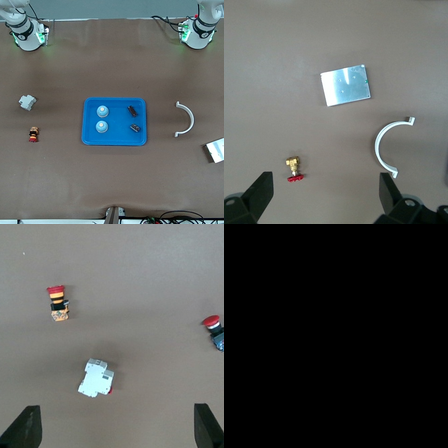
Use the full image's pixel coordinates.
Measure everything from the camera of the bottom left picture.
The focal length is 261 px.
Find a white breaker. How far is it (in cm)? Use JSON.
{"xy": [96, 379], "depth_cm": 58.9}
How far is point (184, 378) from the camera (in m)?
0.62
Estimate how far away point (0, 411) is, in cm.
64.6
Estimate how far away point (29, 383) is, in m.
0.63
